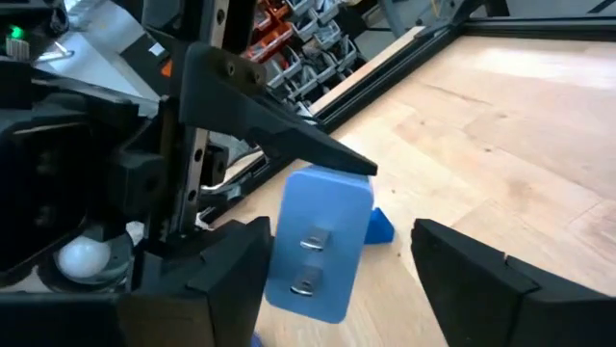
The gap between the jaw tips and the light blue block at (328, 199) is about 17mm.
